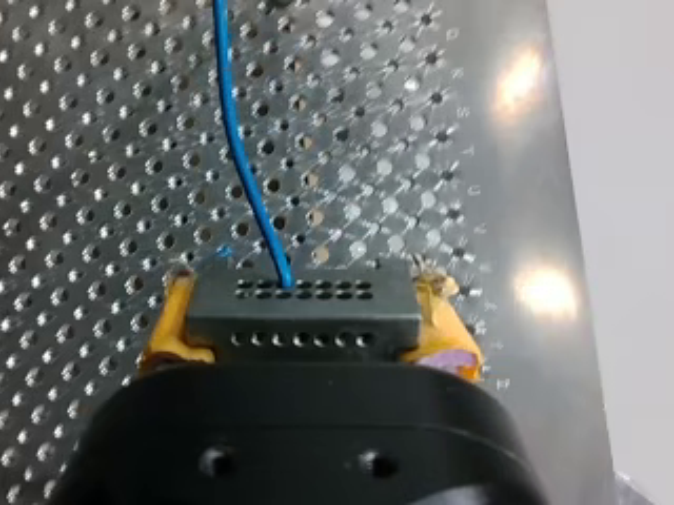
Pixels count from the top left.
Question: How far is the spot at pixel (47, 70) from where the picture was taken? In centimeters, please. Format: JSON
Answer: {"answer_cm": 32.9}

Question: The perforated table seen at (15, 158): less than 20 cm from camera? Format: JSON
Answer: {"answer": false}

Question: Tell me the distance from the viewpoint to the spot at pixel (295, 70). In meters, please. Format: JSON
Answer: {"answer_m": 0.334}

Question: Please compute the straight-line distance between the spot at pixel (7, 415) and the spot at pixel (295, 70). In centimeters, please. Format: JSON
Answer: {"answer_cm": 24.0}

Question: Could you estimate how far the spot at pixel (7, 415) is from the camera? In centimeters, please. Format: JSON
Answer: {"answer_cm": 32.8}

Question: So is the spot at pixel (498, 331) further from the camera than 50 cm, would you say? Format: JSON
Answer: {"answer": false}

